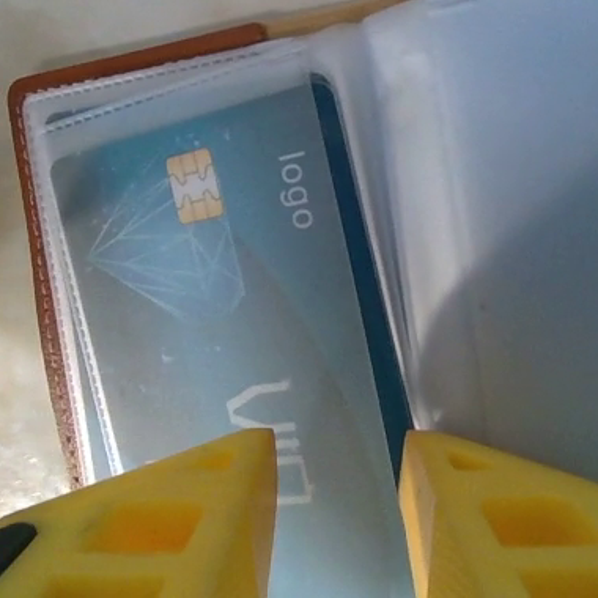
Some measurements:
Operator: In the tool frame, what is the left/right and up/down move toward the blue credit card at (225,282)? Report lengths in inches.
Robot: left by 0.8 inches / up by 0.8 inches
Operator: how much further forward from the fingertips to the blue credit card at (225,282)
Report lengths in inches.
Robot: around 0.7 inches
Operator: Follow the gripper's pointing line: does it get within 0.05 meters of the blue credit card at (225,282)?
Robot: yes
